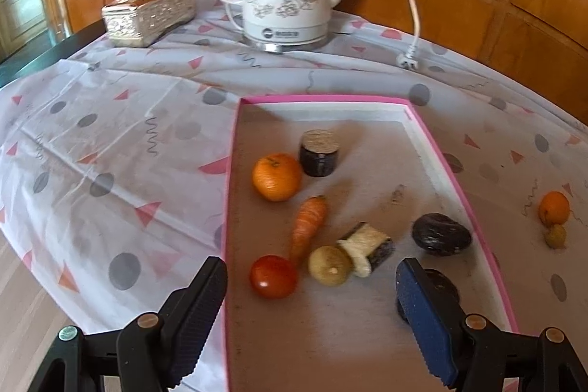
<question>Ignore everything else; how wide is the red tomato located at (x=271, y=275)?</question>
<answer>~0.030 m</answer>
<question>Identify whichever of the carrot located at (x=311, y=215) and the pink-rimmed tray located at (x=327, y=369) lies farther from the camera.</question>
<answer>the carrot</answer>
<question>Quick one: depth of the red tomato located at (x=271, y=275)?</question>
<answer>~0.177 m</answer>
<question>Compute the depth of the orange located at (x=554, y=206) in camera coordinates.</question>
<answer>~0.245 m</answer>
